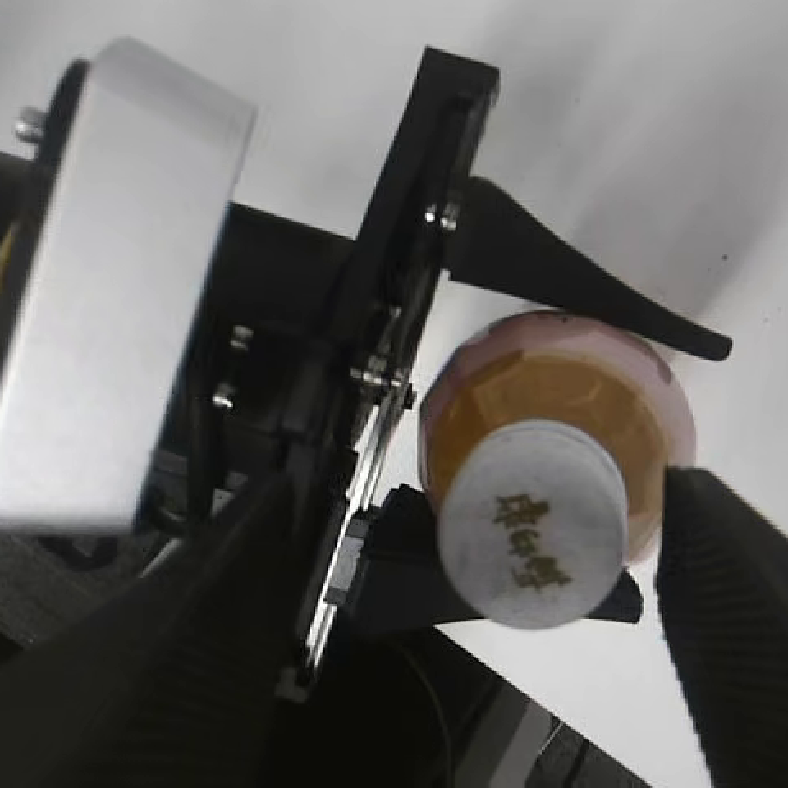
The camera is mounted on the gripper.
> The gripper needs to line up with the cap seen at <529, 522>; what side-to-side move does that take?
Right: 0.8 centimeters.
